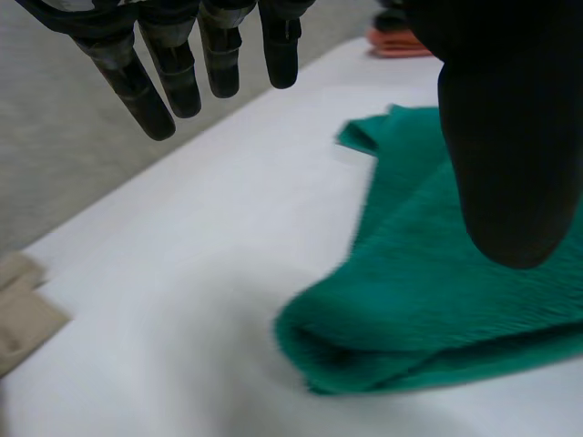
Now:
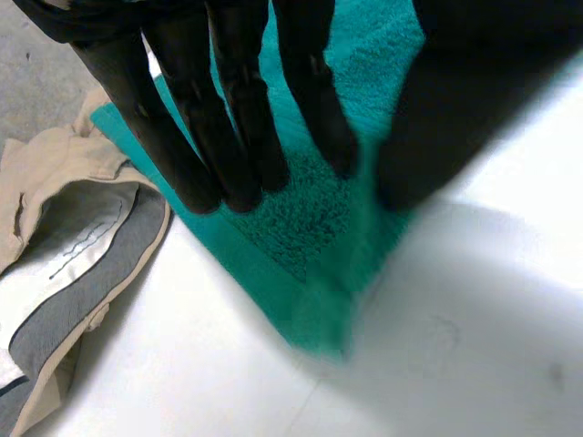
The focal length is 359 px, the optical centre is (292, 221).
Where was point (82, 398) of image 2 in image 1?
out of view
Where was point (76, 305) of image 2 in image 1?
out of view
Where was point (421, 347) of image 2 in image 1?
out of view
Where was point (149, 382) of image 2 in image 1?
out of view
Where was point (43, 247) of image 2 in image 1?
out of view
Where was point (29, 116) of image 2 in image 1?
out of view
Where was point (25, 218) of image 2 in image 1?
out of view
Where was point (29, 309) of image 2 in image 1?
out of view
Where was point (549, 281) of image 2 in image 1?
out of view
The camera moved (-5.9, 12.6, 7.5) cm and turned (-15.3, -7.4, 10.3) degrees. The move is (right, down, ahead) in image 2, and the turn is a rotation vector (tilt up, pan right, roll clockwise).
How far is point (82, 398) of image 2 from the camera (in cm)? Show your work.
In image 1: out of view, so can't triangulate
Depth by eye ≈ 17.1 cm
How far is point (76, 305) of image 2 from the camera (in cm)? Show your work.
In image 1: out of view, so can't triangulate
Depth by eye ≈ 18.0 cm
